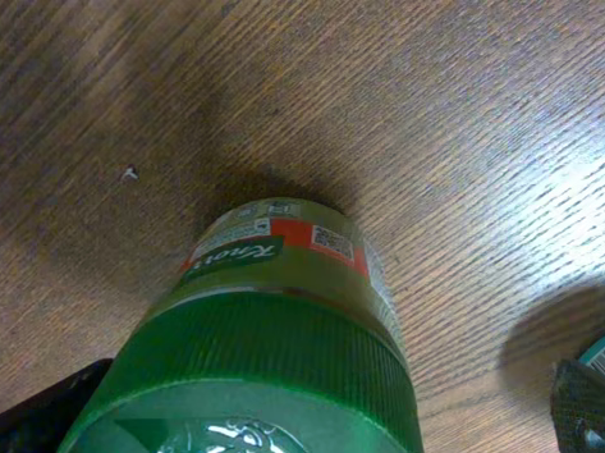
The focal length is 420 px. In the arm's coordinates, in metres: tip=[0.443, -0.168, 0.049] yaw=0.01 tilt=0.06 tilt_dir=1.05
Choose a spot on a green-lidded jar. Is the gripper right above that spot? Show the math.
Green-lidded jar: pixel (257, 375)
Spot straight below the gripper: (336, 268)
Gap right in the image: about -0.013 m
Gap up in the image: about 0.024 m (as if seen from straight overhead; perspective puts the point's pixel below the landing spot)
Image right, in the arm's axes = (cos(yaw), sin(yaw)) = (cos(0.01), sin(0.01)) = (1.000, 0.010)
Image up, in the arm's axes = (-sin(yaw), cos(yaw)) = (-0.010, 1.000)
Move = gap right * image right + gap up * image up = -0.013 * (1.000, 0.010) + 0.024 * (-0.010, 1.000) = (-0.013, 0.024) m
Goal = tip + move = (0.443, -0.168) + (-0.013, 0.024) = (0.430, -0.144) m
Length of the move = sqrt((-0.013)^2 + 0.024^2) = 0.027 m
Lined up (within 0.02 m)? 0.027 >= 0.02, so no
